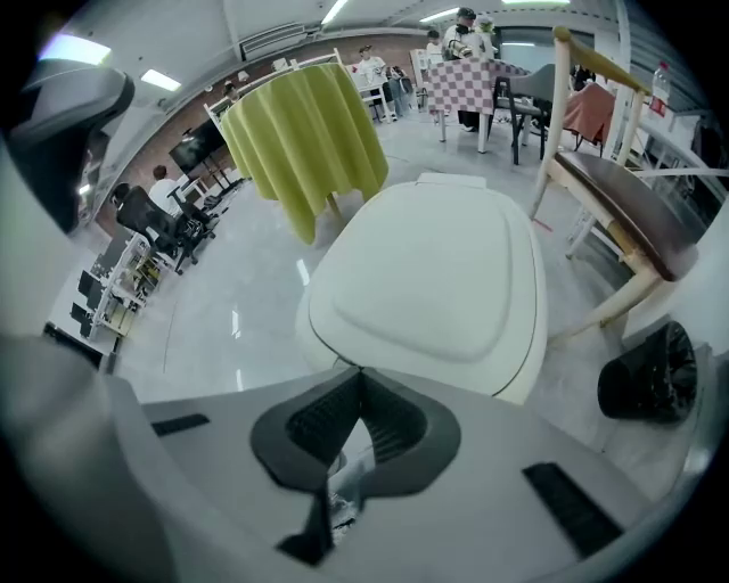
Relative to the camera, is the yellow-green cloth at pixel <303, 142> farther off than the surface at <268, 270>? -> No.
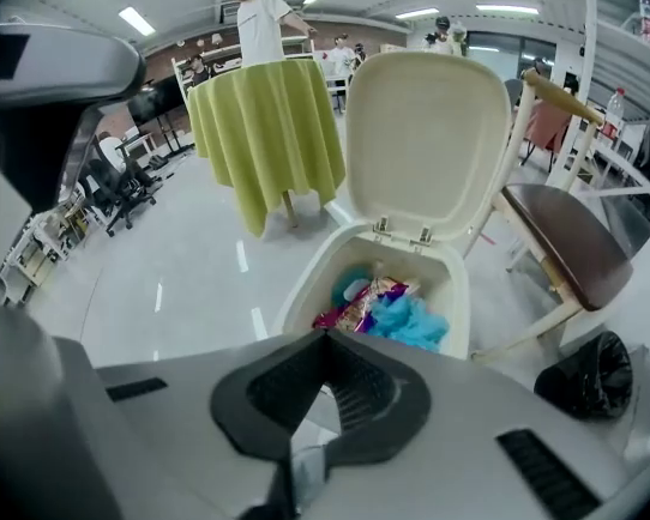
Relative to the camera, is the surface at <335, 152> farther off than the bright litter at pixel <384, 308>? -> Yes.
